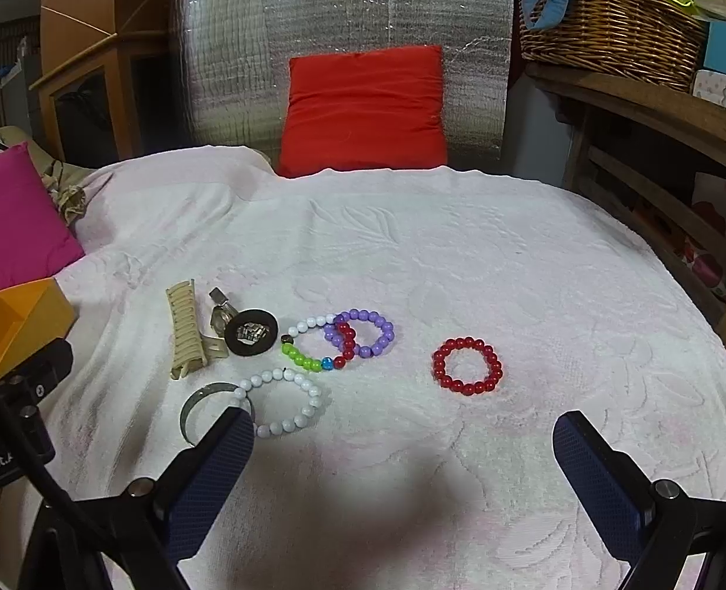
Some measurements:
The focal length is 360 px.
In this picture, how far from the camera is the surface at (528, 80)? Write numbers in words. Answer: eight hundred thirty-nine millimetres
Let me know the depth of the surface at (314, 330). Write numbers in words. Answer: three hundred twenty-three millimetres
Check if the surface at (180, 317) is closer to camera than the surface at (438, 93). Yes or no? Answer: yes
